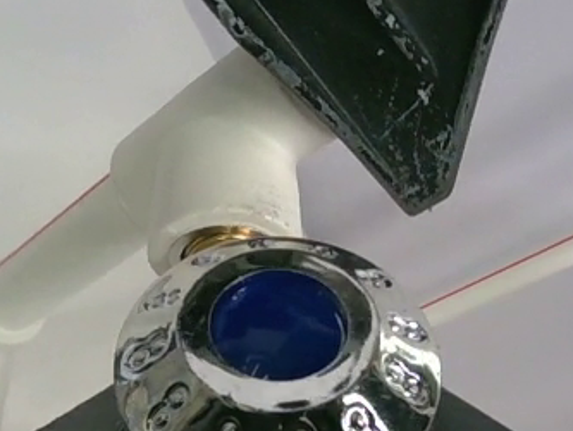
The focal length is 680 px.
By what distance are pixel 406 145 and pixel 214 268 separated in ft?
0.218

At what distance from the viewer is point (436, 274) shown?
77.4 centimetres

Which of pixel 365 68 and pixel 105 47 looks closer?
pixel 365 68

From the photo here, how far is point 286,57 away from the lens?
0.445ft

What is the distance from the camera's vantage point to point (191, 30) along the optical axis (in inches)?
32.83

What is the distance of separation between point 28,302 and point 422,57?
16.9 cm

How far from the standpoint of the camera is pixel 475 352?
2.514ft

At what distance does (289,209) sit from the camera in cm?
15.6

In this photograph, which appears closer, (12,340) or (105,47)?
(12,340)

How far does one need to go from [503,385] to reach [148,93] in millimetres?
505

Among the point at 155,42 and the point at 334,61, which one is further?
the point at 155,42

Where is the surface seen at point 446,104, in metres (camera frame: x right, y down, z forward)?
(0.033, -0.023, 0.141)

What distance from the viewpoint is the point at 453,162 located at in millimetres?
149

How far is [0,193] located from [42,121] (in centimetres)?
9.1

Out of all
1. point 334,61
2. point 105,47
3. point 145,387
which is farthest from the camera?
point 105,47

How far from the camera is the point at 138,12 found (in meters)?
0.756

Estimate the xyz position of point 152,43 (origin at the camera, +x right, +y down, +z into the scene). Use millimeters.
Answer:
(-147, -186, 747)

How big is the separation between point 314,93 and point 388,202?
657 mm

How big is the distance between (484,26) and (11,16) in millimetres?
554

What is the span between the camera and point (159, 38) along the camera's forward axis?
76.6 centimetres

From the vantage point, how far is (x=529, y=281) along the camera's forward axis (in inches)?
21.47

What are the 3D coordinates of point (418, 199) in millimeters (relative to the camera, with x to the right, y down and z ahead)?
(30, -4, 155)

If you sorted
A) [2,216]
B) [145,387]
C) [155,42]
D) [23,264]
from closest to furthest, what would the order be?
[145,387], [23,264], [2,216], [155,42]
